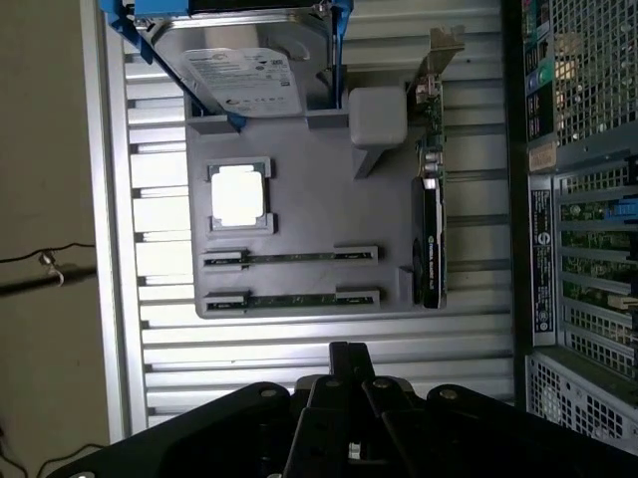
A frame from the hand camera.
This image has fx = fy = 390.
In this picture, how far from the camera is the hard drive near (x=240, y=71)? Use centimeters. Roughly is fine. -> 24 centimeters
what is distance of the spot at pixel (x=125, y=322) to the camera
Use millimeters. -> 356 millimeters
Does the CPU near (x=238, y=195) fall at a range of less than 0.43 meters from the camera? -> yes
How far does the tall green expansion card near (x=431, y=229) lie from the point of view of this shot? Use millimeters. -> 262 millimeters
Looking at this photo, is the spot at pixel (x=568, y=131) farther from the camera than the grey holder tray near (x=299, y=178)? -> no
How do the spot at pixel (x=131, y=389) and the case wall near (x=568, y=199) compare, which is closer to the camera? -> the case wall near (x=568, y=199)
